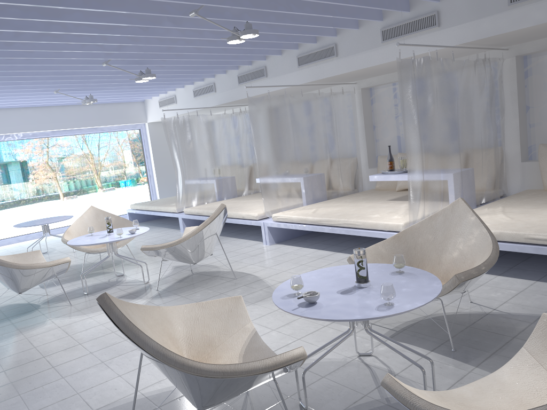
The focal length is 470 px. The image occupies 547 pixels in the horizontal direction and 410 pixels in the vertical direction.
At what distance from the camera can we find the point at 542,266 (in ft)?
12.8

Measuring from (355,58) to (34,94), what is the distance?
5.13m

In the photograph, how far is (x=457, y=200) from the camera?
10.6ft

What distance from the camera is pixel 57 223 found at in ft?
35.5

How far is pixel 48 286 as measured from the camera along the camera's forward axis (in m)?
5.27

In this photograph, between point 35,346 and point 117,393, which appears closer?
point 117,393

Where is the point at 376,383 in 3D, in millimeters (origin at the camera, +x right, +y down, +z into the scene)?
(533, 921, 2442)

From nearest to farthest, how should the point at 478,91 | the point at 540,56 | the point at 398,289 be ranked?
the point at 398,289, the point at 478,91, the point at 540,56

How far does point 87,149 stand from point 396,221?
884 cm

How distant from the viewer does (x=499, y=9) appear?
432 cm

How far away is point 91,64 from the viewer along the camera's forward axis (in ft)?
18.6

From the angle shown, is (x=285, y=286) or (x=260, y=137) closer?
(x=285, y=286)

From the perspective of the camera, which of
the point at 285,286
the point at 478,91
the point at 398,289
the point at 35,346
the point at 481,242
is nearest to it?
the point at 398,289

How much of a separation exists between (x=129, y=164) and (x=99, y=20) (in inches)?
321

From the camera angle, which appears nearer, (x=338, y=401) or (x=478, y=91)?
(x=338, y=401)

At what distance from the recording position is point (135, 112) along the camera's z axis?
33.0 feet

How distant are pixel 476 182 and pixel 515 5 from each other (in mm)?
1696

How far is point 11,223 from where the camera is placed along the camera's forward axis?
10222 mm

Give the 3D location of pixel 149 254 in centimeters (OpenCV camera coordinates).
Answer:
(-119, 48, 453)

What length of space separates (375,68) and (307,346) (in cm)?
386

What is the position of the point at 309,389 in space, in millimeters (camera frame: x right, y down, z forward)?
(185, 962, 2469)

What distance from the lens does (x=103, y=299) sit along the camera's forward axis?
197 centimetres

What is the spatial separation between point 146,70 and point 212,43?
92cm
